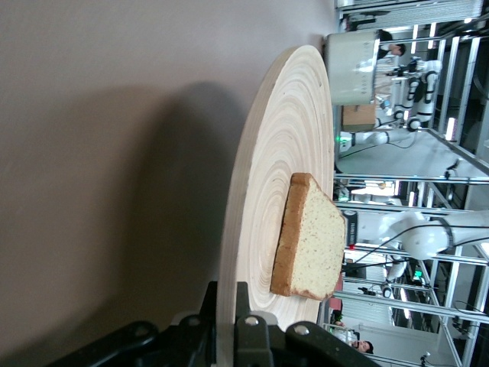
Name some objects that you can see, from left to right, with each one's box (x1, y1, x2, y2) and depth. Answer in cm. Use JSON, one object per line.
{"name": "bread slice", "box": [270, 173, 345, 300], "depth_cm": 29.1}
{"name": "white container", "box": [324, 31, 380, 106], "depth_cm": 98.8}

